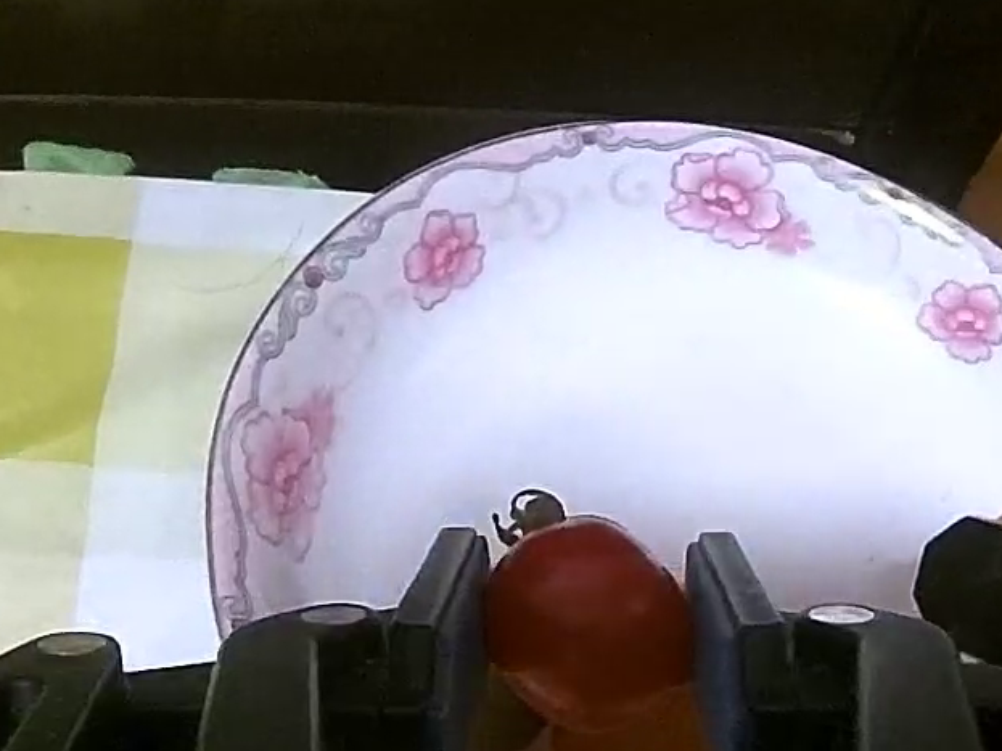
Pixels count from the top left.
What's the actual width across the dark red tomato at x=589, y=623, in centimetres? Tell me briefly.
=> Measured across, the dark red tomato at x=589, y=623 comes to 2.3 centimetres.
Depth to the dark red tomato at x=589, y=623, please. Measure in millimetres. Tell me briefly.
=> In this image, the depth of the dark red tomato at x=589, y=623 is roughly 137 millimetres.
